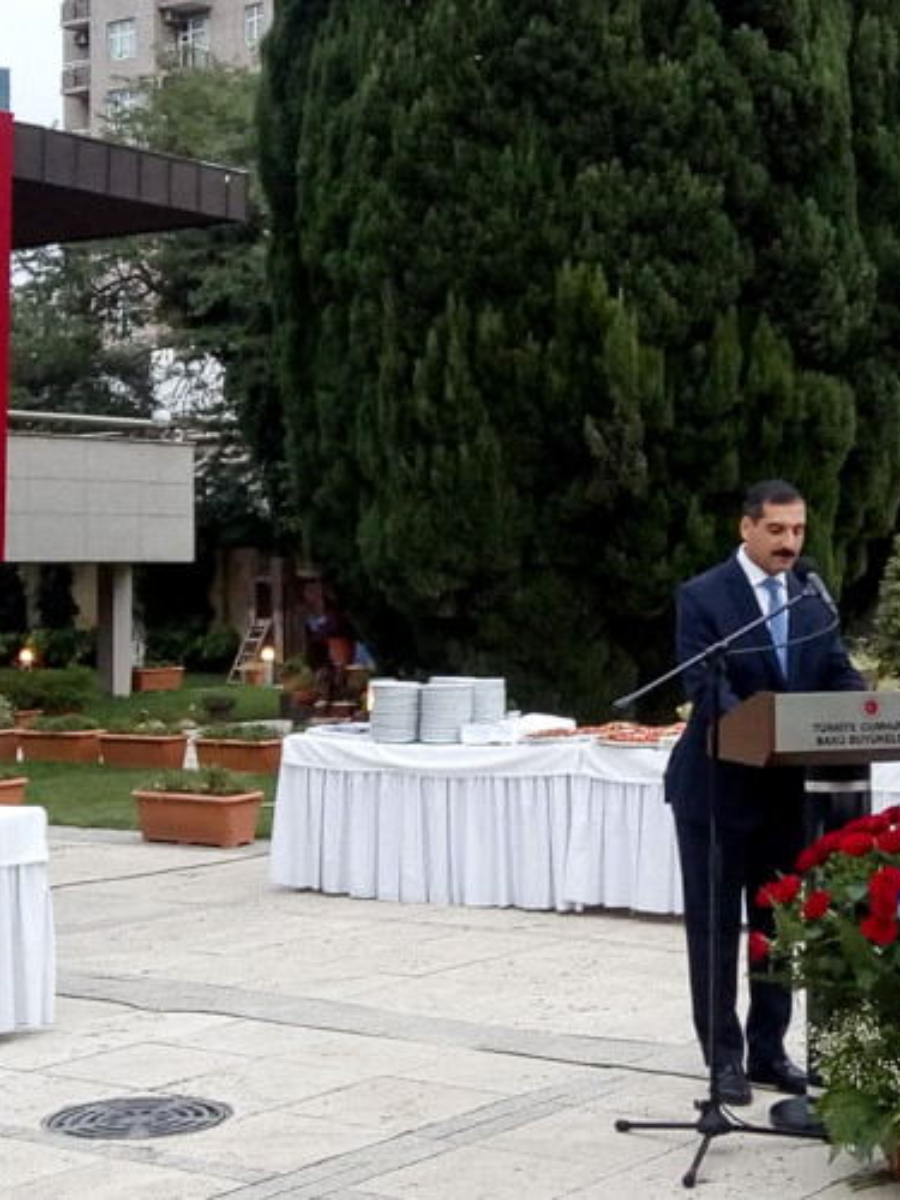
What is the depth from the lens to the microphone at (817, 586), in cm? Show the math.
Edges: (802, 556), (836, 618)
Real span parallel to the image plane: about 21.9 cm
Span in the image = sqrt((836 - 802)^2 + (618 - 556)^2) = 71 px
Focal length: about 1950 px
Depth = focal length * real span / span in the image = 1950 * 21.9 / 71 = 601.5 cm
